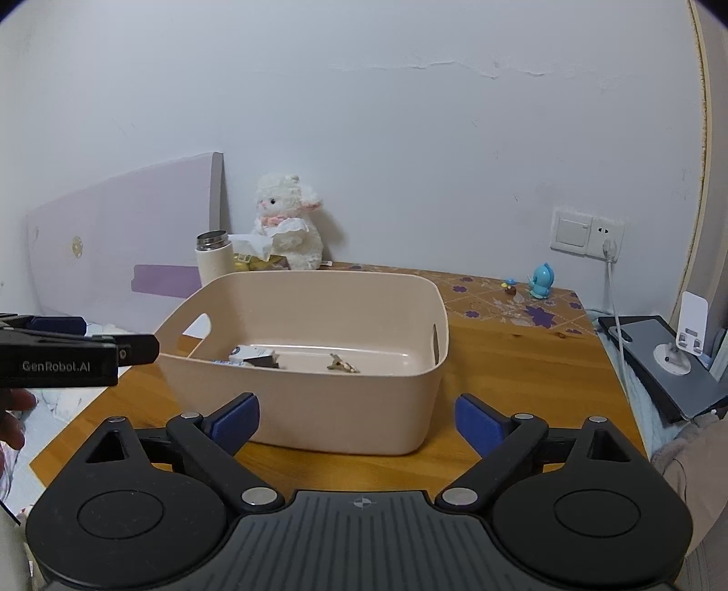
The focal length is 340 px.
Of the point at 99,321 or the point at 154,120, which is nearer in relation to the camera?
the point at 154,120

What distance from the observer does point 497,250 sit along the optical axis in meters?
0.687

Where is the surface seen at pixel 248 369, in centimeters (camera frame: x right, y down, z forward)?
(-9.3, 4.1, 26.2)

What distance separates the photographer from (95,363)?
0.120m

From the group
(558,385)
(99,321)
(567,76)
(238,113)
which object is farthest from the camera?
(99,321)

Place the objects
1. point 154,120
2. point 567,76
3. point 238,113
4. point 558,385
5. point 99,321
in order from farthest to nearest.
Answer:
point 99,321, point 154,120, point 238,113, point 567,76, point 558,385

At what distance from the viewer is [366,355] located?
46.8 cm

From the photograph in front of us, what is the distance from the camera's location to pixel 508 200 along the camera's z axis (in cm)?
62.9

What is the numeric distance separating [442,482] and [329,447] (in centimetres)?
11.5

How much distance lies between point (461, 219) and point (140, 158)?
3.154 feet

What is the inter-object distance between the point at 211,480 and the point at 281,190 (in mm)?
679

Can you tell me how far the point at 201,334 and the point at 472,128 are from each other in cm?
64.1

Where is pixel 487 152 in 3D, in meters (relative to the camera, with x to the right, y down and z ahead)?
(0.248, -0.336, 0.592)

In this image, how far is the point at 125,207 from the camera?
2.700 ft

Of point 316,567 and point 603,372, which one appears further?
point 603,372

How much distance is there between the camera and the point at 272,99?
644mm

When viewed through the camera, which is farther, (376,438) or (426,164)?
(426,164)

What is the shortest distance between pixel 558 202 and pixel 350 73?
0.514 meters

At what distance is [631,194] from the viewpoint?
52.5 cm

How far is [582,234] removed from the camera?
60.4 centimetres

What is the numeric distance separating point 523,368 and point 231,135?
81.2cm

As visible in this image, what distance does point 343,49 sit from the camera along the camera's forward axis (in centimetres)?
55.3

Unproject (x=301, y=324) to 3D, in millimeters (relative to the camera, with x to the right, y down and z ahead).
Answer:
(-88, 8, 473)
